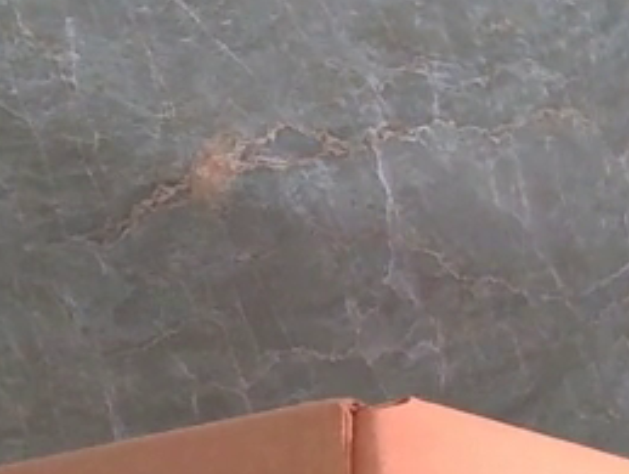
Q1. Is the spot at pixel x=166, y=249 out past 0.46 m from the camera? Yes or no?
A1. No.

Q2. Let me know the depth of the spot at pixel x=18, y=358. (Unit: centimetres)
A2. About 18.1 cm.

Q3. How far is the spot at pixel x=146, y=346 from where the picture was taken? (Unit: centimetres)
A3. I'd say 20.2 cm.

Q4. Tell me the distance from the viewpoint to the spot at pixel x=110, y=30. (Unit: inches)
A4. Roughly 8.6 in.

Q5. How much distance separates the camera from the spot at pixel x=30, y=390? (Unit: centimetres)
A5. The spot at pixel x=30, y=390 sits about 18.1 cm away.

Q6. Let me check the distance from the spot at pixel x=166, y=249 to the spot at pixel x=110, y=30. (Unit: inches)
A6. Just about 2.0 in.

